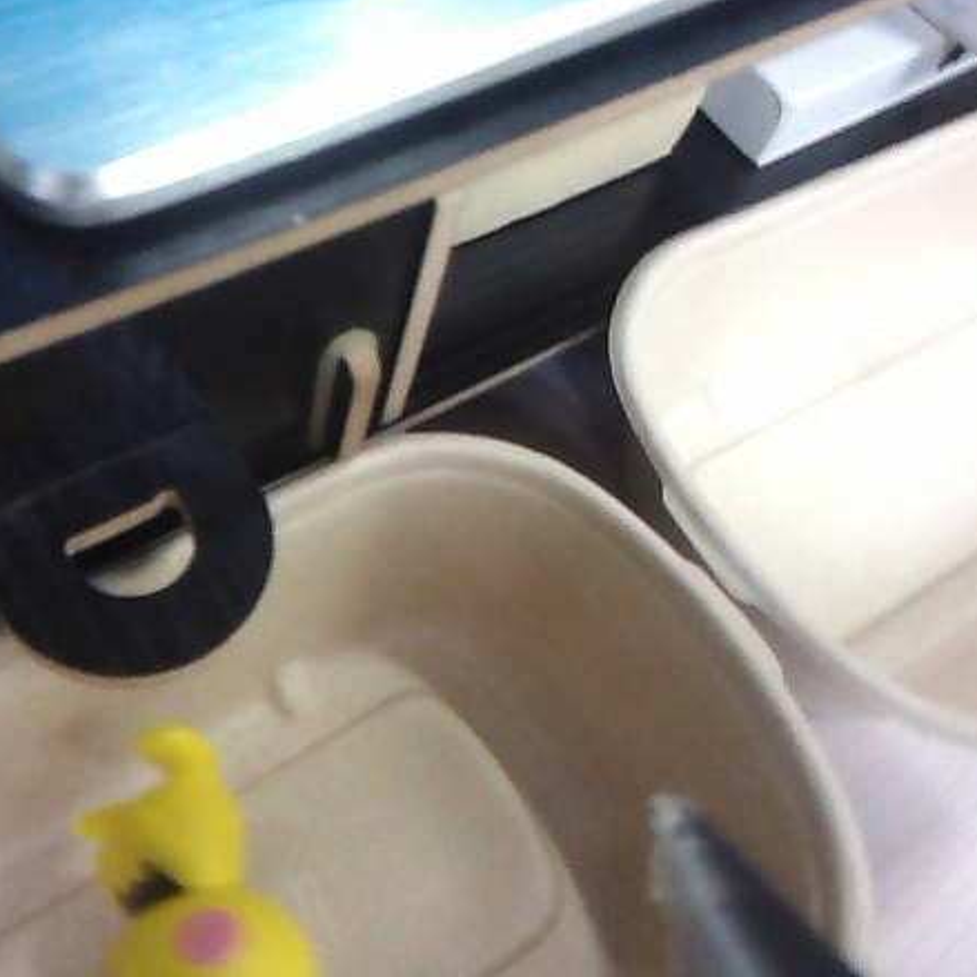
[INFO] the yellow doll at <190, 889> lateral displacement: left 2.1 centimeters
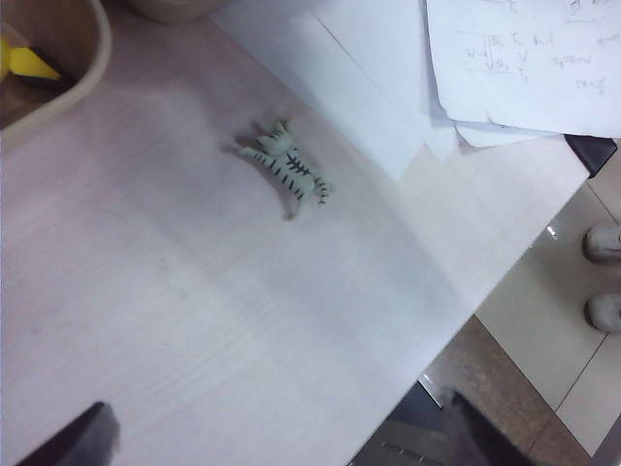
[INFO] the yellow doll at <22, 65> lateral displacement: left 13.9 centimeters
